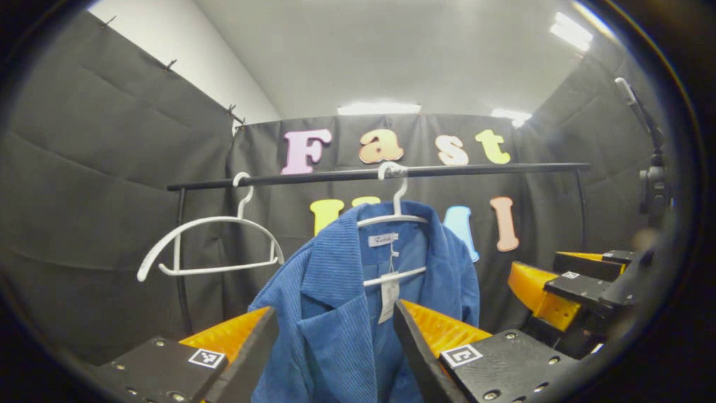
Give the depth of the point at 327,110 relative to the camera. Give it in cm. 283.1 cm from the camera.
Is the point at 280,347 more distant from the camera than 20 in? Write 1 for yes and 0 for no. 0
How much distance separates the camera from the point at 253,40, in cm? 145.2 cm, roughly.
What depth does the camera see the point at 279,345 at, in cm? Its depth is about 19.2 cm.
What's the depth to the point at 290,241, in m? That's 0.996 m.
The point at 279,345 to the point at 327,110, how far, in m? approx 3.089 m
